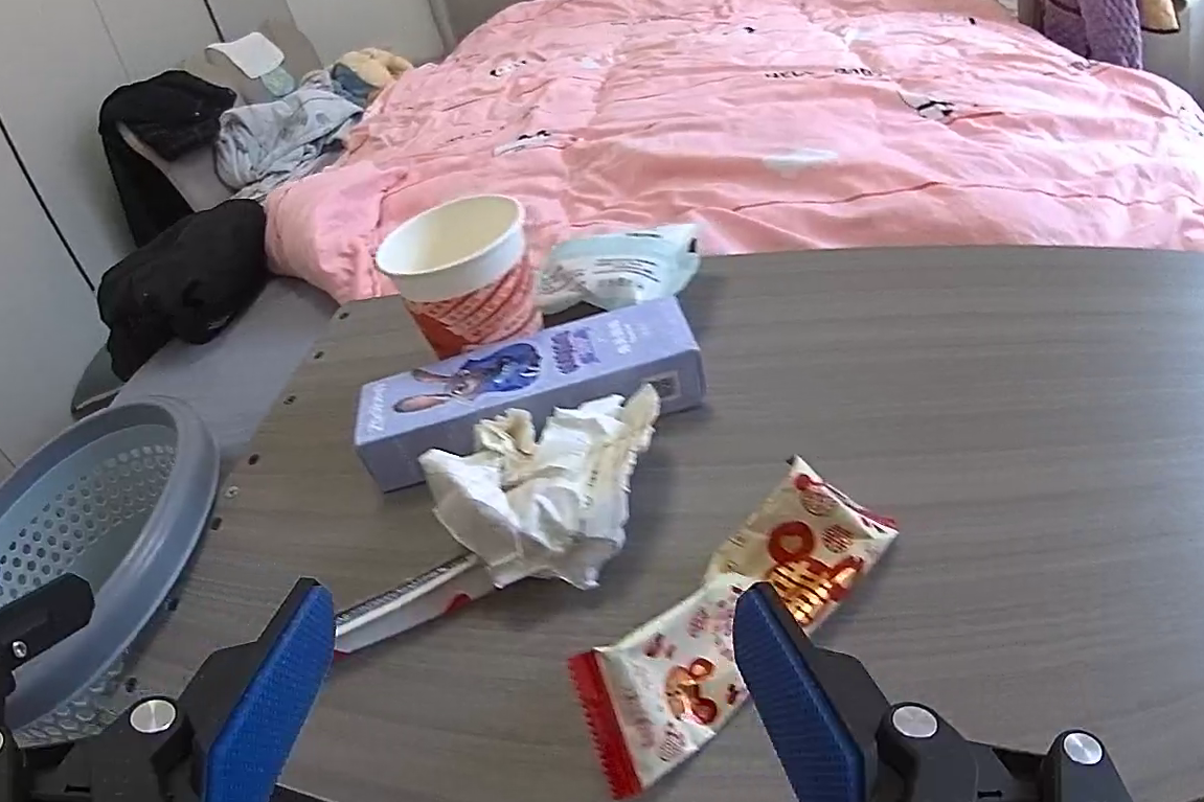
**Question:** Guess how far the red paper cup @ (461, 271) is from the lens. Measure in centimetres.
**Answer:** 26.3 centimetres

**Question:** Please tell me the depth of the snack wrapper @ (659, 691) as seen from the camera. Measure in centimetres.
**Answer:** 16.6 centimetres

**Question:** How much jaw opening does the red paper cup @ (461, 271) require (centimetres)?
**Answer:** 5.8 centimetres

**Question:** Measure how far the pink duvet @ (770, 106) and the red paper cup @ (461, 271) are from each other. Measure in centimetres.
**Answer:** 68.9 centimetres

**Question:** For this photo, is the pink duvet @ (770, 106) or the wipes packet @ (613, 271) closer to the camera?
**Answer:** The wipes packet

